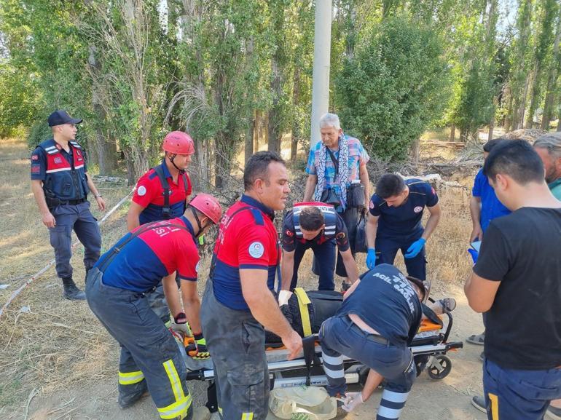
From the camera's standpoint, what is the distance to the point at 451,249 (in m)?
5.77

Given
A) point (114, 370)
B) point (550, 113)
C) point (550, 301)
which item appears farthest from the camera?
point (550, 113)

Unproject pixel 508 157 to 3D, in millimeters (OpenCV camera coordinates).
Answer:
(1061, -244, 1835)

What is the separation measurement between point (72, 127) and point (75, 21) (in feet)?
22.2

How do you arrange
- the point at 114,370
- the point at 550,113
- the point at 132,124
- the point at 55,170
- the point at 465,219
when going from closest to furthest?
1. the point at 114,370
2. the point at 55,170
3. the point at 465,219
4. the point at 132,124
5. the point at 550,113

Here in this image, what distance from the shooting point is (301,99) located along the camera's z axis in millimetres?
16859

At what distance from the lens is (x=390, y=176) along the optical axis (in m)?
3.40

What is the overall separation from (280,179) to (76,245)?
5.55 metres

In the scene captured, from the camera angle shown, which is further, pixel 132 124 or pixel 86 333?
pixel 132 124

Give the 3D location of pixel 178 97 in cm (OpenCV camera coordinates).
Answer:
(-236, -261, 918)

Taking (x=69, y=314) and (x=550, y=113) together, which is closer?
(x=69, y=314)

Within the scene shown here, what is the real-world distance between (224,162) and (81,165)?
6164 mm

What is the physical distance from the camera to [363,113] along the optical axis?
38.2ft

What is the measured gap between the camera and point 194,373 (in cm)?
288

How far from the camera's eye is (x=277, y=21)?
12625mm

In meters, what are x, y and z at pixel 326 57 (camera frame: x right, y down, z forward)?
(0.67, -2.26, 5.83)

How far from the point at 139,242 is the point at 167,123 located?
8072 millimetres

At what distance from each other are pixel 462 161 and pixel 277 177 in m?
10.4

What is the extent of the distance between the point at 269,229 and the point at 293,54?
1302 cm

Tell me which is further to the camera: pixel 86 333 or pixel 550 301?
pixel 86 333

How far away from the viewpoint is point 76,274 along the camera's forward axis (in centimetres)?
531

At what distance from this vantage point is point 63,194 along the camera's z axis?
4242mm

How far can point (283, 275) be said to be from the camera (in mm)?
3752
